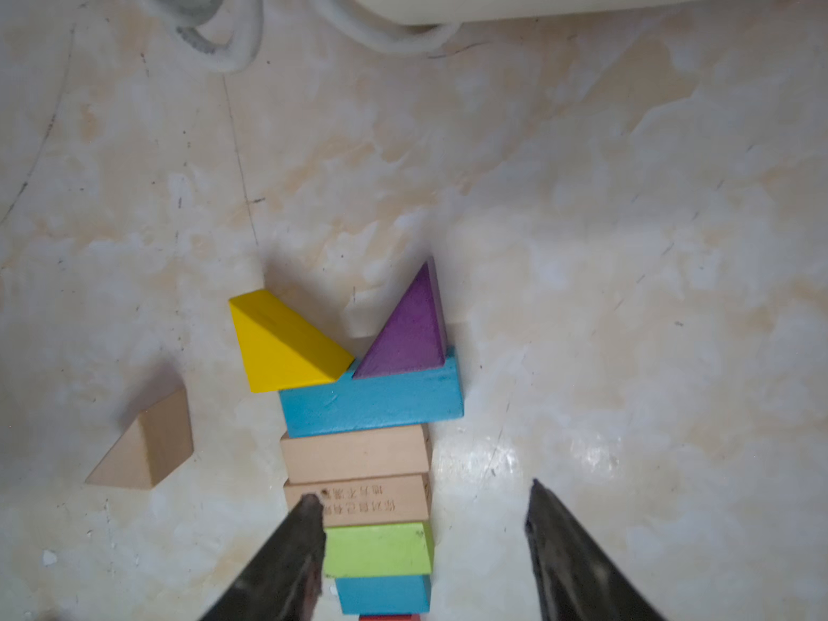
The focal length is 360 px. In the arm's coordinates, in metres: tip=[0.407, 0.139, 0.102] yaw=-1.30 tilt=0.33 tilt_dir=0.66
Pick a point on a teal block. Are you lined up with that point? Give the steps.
Teal block: at (422, 395)
Going straight down, the gripper lands at: (450, 398)
Offset right in the image: about -0.013 m
Offset up in the image: about 0.001 m
Image right, in the arm's axes = (cos(yaw), sin(yaw)) = (cos(-1.30), sin(-1.30)) = (0.267, -0.964)
Image up, in the arm's axes = (-sin(yaw), cos(yaw)) = (0.964, 0.267)
Move = offset right * image right + offset up * image up = -0.013 * (0.267, -0.964) + 0.001 * (0.964, 0.267) = (-0.003, 0.013) m
Goal = tip + move = (0.407, 0.139) + (-0.003, 0.013) = (0.404, 0.152) m
Length of the move = sqrt((-0.003)^2 + 0.013^2) = 0.013 m
Lined up (within 0.02 m)? 0.013 < 0.02, so yes
